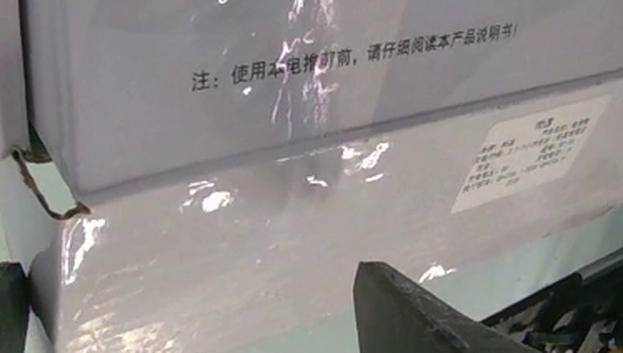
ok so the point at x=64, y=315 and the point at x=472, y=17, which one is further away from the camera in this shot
the point at x=472, y=17
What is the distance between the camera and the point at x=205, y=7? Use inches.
about 4.5 inches
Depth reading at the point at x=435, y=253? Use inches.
about 8.0 inches
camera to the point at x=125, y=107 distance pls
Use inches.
about 4.4 inches
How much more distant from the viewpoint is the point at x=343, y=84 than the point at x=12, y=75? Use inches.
about 1.2 inches
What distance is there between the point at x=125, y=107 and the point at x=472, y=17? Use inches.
about 3.2 inches
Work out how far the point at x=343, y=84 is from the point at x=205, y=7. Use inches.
about 1.4 inches
